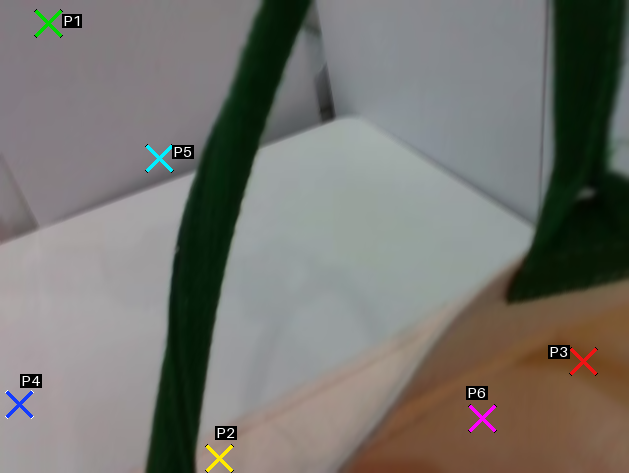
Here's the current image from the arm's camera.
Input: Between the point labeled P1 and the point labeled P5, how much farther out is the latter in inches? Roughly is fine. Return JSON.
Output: {"result_in": 5}
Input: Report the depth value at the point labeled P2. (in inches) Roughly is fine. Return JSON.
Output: {"result_in": 14}
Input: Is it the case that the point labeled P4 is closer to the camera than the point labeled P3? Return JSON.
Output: {"result": false}
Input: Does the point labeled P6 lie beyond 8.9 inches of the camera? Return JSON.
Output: {"result": true}
